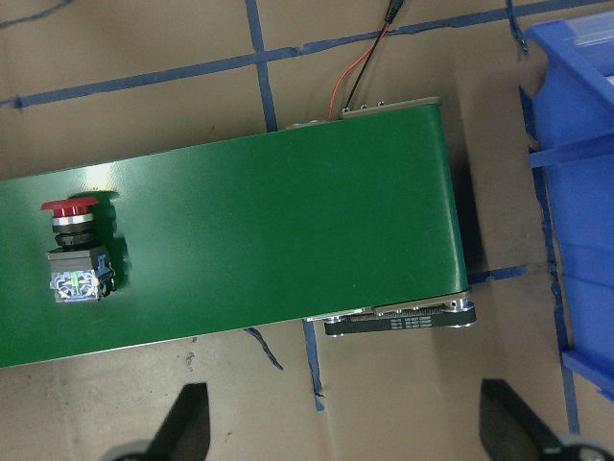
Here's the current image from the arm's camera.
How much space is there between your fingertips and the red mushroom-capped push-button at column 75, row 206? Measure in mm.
275

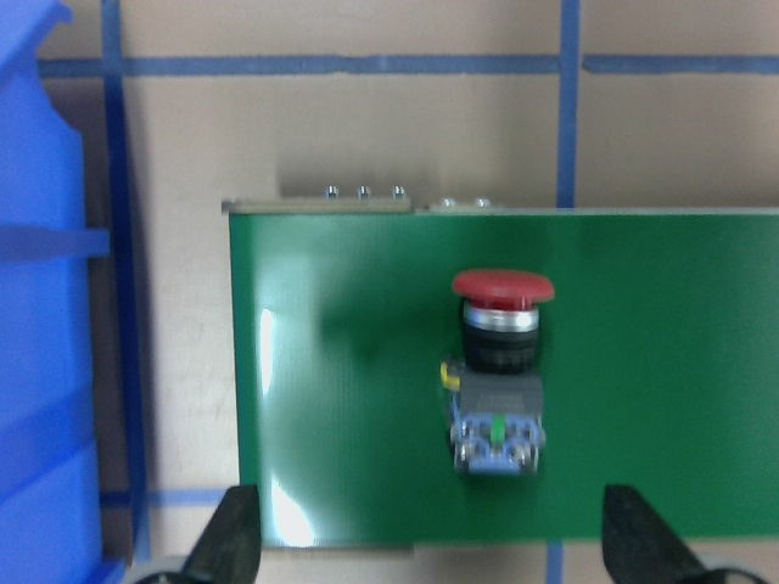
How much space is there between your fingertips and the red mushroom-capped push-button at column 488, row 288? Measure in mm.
99

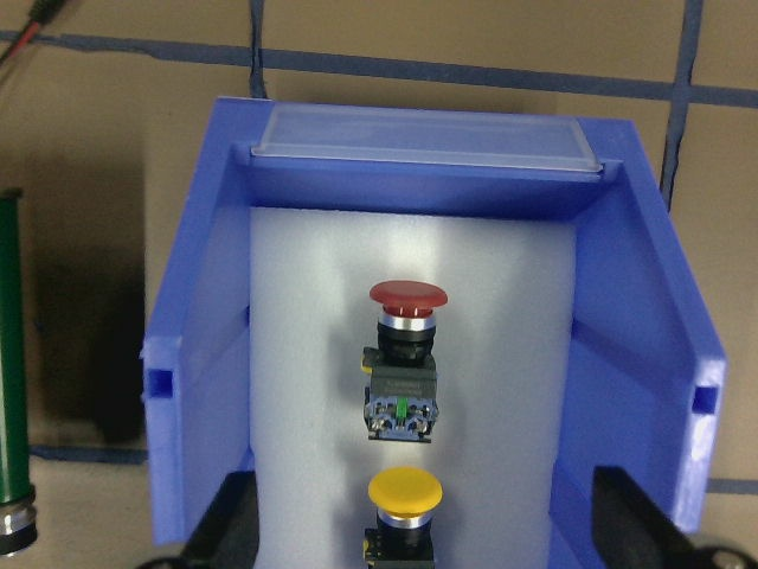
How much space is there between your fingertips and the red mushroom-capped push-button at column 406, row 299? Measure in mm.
114

